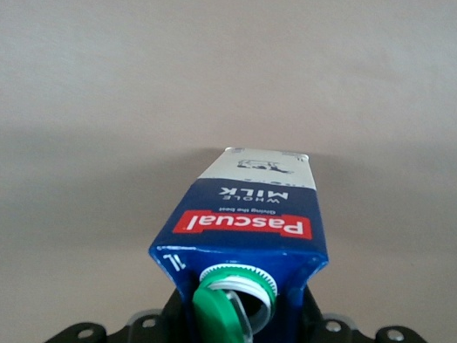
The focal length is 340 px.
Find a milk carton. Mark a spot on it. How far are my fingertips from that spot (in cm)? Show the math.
Where the fingertips would meet: at (244, 307), depth ≈ 16.4 cm
Milk carton: at (239, 246), depth ≈ 12.3 cm
Forward = object depth - fingertip depth = 12.3 - 16.4 = -4.1 cm
Right of the fingertips ≈ 0.1 cm
Down from the fingertips ≈ -3.8 cm
Straight-line distance = √(forward² + right² + down²) = √((-4.1)² + 0.1² + (-3.8)²) = 5.6 cm
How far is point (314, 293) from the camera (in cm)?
41.0
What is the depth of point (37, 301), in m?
0.390
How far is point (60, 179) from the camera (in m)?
0.359
